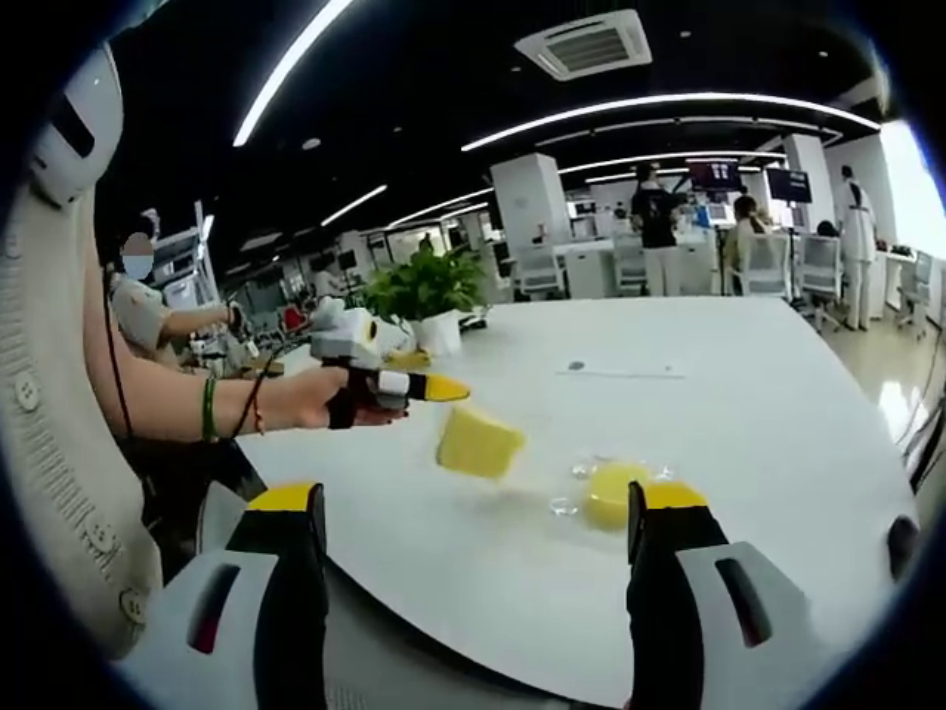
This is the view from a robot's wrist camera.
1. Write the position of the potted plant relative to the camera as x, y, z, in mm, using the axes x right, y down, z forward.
-130, -169, 857
